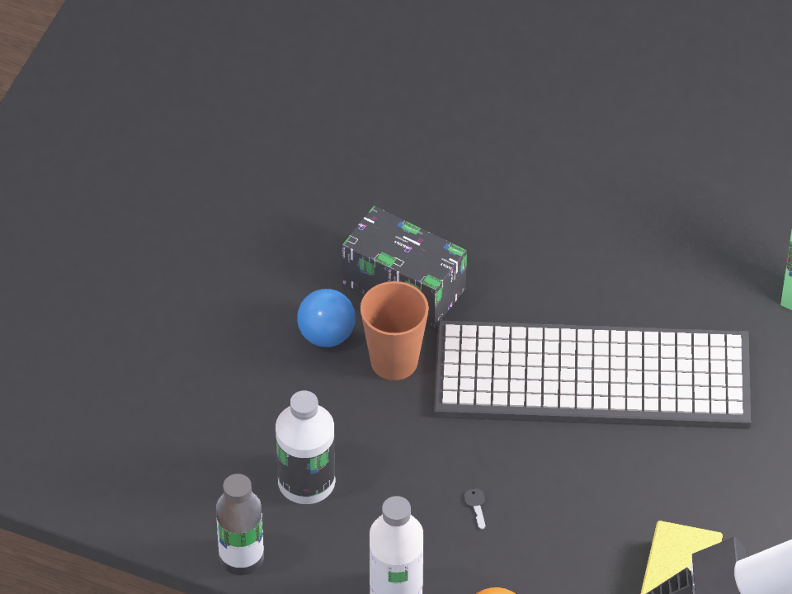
**Where along the depth axis is pixel (190, 552), counting from the camera?**
3.78 meters

**How far does the bottle at pixel (305, 450) lie from the point of view of this shot?**
3.74 meters

**Is the separation between the keyboard at pixel (592, 374) and the camera under 6 meters? Reply YES or NO.**
YES

